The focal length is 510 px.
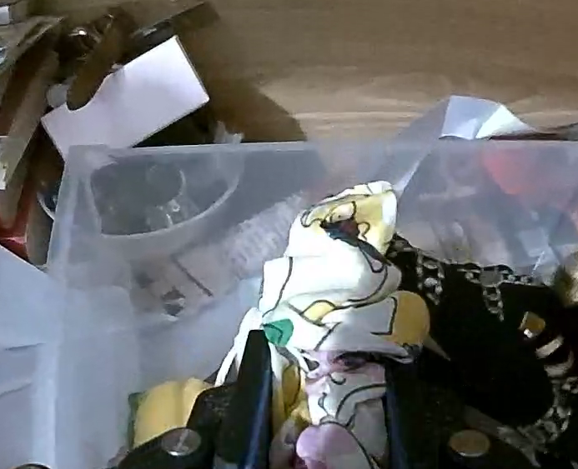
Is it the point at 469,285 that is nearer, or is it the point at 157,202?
the point at 469,285

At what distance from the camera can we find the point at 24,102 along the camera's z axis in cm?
19.0

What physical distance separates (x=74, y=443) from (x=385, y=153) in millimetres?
159

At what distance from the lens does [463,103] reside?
317mm

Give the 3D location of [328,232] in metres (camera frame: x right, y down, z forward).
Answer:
(0.009, 0.000, 0.121)

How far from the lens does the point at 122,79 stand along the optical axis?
0.205m

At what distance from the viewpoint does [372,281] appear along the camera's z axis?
4.40 inches

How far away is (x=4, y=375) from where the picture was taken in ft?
0.621

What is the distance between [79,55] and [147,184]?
0.083 m

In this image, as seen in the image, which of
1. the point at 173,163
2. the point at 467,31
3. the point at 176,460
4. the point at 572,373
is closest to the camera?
the point at 176,460

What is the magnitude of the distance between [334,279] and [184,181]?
10.9cm

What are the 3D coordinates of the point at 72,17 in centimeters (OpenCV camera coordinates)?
(-12.1, -11.6, 24.5)

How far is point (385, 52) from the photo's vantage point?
296mm

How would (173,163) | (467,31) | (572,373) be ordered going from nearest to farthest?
(572,373) < (173,163) < (467,31)

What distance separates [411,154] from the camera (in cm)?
21.2

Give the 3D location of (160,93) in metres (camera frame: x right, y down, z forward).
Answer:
(-0.057, -0.061, 0.213)

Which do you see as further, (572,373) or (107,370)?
(107,370)

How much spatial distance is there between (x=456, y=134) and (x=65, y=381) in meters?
0.292

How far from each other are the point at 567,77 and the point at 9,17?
359mm

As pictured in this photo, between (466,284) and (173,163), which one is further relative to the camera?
(173,163)

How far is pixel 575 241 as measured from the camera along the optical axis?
27.0 cm

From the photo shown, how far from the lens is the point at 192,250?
0.777ft

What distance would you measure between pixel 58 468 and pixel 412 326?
0.284 feet
